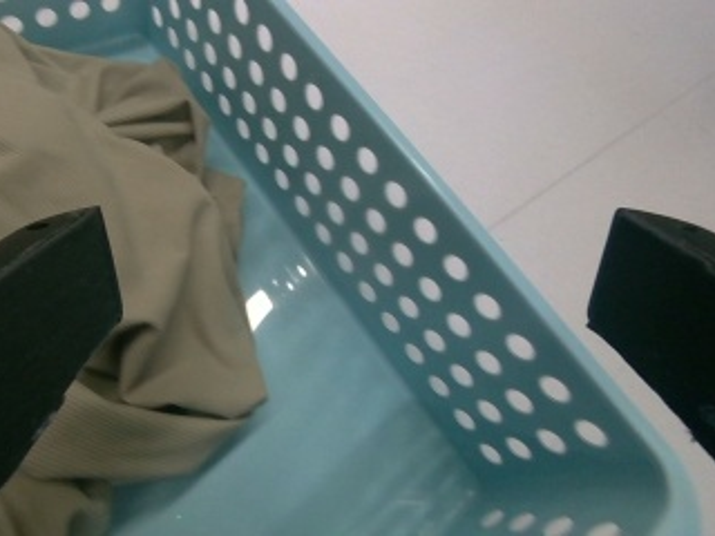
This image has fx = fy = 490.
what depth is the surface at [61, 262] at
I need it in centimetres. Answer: 6.7
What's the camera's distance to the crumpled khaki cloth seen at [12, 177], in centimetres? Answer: 12.2
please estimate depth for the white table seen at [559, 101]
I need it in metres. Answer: 0.322
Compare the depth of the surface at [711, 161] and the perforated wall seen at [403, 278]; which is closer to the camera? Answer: perforated wall seen at [403, 278]
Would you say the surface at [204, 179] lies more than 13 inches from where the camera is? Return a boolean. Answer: false
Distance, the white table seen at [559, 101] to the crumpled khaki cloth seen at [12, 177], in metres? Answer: 0.309
